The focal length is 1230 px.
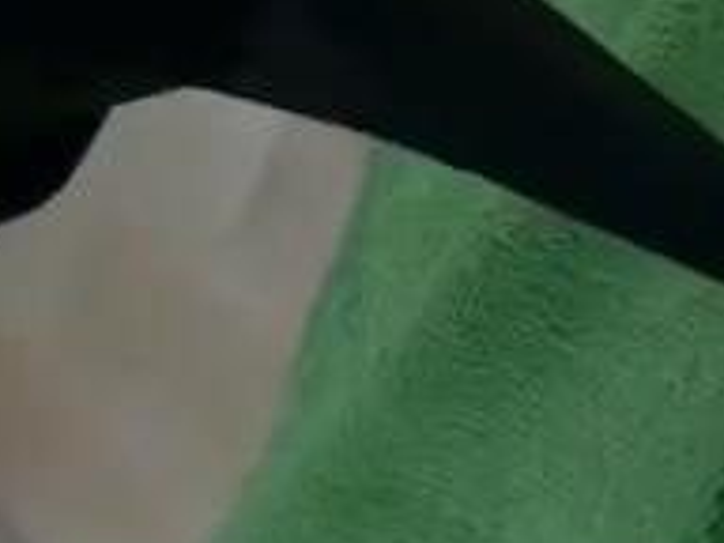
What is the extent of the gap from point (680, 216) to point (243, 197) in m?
0.181

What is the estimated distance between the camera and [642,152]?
0.124 m

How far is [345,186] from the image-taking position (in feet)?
0.868

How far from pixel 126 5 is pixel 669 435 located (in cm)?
9.9

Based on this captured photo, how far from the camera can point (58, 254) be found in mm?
359

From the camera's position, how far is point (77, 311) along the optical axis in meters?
0.341

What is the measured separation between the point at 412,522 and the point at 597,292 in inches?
2.06

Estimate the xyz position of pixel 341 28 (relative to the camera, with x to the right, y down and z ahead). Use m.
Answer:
(-0.001, -0.023, 0.124)

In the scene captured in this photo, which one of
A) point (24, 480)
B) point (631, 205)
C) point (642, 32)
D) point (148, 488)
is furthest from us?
point (24, 480)

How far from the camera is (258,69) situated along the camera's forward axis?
127 millimetres

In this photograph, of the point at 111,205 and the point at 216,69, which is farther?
the point at 111,205

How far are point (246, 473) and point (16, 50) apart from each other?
0.149 m

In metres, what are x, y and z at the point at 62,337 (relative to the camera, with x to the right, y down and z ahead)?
(-0.078, 0.019, 0.345)

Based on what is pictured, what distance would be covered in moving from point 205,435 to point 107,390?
4.8 centimetres

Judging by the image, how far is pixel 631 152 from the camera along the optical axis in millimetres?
123

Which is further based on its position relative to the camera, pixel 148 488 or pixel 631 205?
pixel 148 488

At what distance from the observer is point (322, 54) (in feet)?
0.408

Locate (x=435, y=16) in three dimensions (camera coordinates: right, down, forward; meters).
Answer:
(0.008, -0.025, 0.125)

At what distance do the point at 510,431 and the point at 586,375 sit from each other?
17 millimetres

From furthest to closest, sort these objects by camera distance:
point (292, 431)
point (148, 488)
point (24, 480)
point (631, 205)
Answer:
point (24, 480) → point (148, 488) → point (292, 431) → point (631, 205)

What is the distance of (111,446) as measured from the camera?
31.1cm

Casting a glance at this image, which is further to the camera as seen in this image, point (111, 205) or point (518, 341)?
point (111, 205)

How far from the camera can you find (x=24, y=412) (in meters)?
0.351
